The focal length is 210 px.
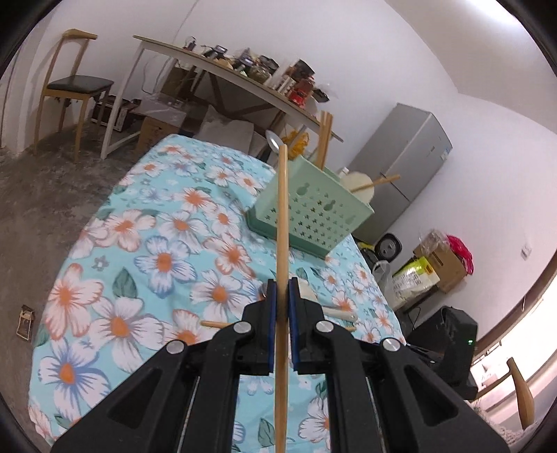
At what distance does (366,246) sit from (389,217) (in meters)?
0.49

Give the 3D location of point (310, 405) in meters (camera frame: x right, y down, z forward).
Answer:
(0.032, 0.175, 0.166)

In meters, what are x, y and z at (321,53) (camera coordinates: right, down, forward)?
(0.438, -1.859, 1.580)

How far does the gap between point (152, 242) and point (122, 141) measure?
137.8 cm

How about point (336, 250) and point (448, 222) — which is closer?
point (336, 250)

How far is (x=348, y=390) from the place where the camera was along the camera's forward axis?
0.151 feet

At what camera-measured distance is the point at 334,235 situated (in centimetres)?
39.4

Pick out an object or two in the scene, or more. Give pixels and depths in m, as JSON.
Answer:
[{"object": "green utensil basket", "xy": [313, 213], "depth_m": 0.347}, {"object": "upright chopstick", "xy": [283, 223], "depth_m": 0.132}]

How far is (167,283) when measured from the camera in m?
0.18

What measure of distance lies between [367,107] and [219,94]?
159.6 centimetres

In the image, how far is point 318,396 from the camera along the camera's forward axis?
180mm

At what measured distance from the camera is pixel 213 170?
38.8 centimetres

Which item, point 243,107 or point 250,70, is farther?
point 243,107

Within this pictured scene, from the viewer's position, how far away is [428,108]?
6.317 ft

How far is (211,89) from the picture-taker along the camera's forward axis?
5.116 feet

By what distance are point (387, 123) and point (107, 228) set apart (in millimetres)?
2619

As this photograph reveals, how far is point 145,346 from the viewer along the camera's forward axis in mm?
128

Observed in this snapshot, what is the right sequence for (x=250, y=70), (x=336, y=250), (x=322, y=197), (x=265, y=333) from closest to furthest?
(x=265, y=333)
(x=322, y=197)
(x=336, y=250)
(x=250, y=70)
